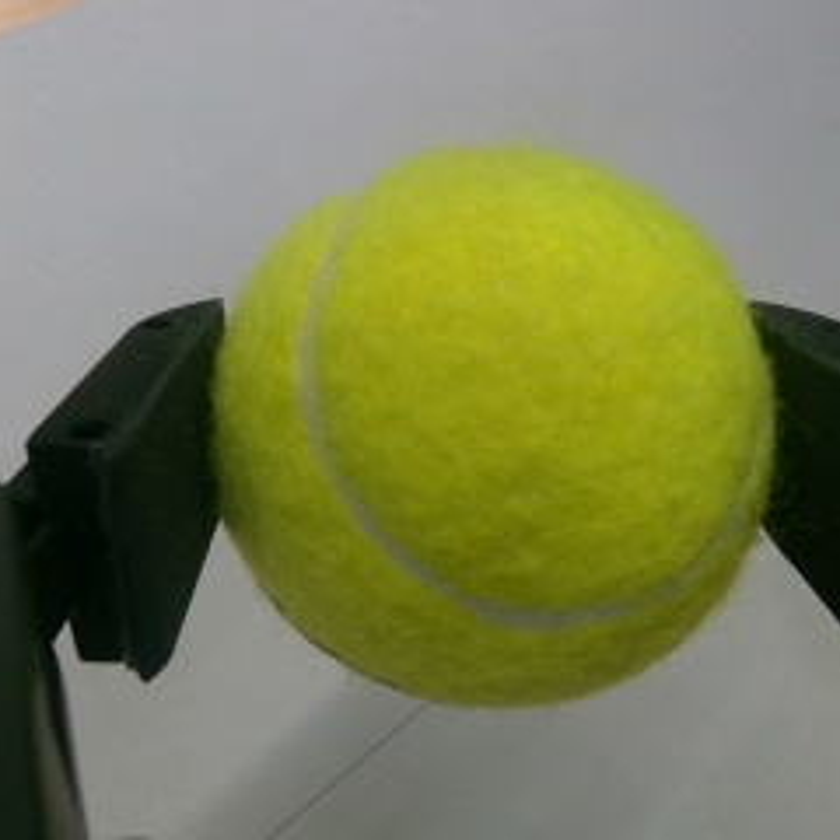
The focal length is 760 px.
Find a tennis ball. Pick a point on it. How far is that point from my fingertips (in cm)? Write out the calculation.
Where the fingertips would meet: at (466, 387), depth ≈ 10.8 cm
Tennis ball: at (491, 397), depth ≈ 7.5 cm
Forward = object depth - fingertip depth = 7.5 - 10.8 = -3.3 cm
Right of the fingertips ≈ 0.1 cm
Down from the fingertips ≈ 0.2 cm
Distance = √(forward² + right² + down²) = √((-3.3)² + 0.1² + 0.2²) = 3.3 cm
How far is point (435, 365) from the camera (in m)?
0.076
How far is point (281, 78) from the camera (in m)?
0.289
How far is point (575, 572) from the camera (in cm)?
7.7
